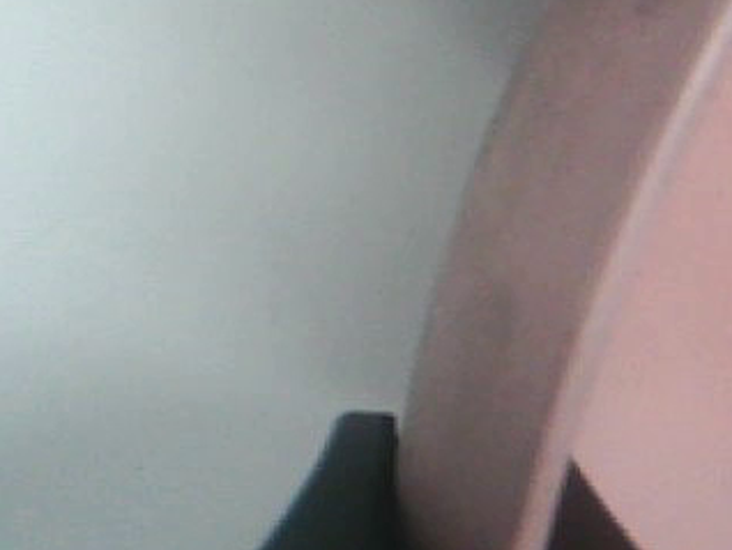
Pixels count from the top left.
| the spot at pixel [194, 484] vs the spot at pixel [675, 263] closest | The spot at pixel [675, 263]. |
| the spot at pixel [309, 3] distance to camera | 21.4 cm. |
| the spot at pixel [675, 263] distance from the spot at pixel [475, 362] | 4.9 cm. |
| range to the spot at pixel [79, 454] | 20.8 cm. |
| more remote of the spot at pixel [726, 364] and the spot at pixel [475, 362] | The spot at pixel [726, 364]. |
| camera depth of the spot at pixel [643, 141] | 7.4 cm. |
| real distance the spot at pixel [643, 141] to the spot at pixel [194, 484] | 16.6 cm. |
